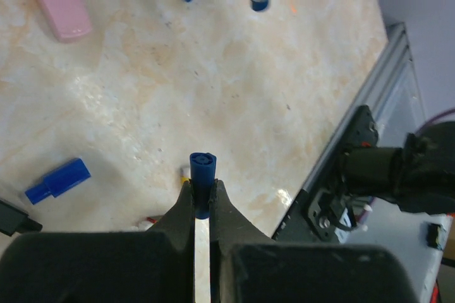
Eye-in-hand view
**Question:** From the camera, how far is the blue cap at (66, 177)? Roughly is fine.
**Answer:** ~16cm.

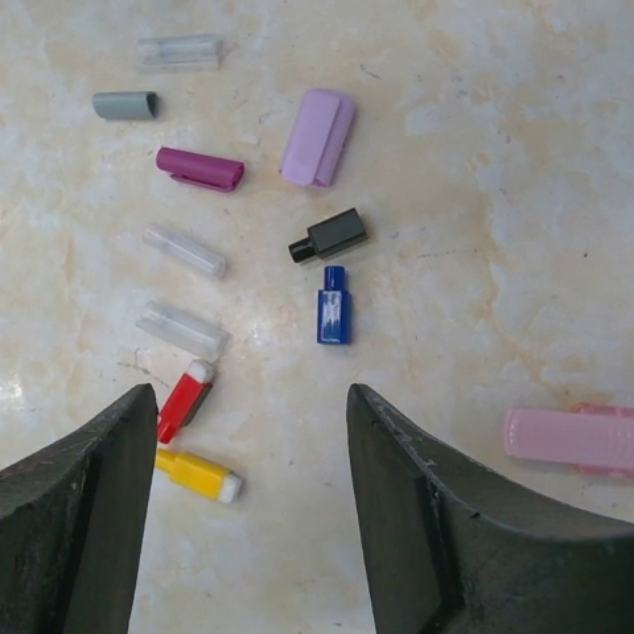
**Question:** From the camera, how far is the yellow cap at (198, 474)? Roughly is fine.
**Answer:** ~25cm.

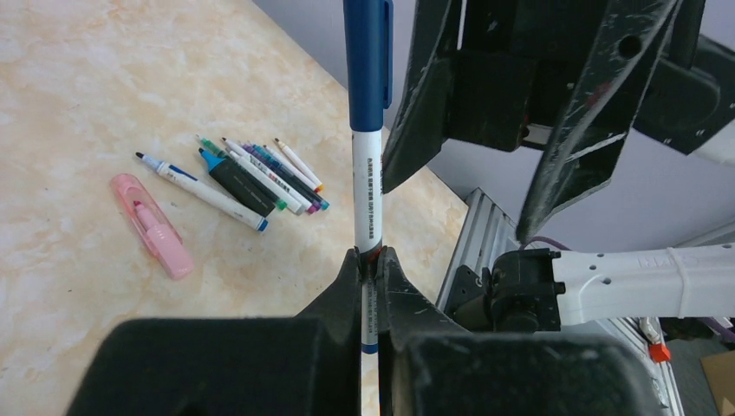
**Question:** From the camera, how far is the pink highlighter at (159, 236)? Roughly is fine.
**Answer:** ~32cm.

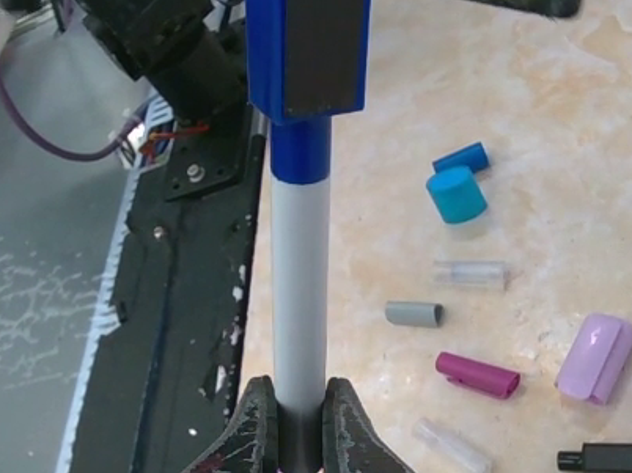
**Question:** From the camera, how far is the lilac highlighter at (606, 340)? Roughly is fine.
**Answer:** ~30cm.

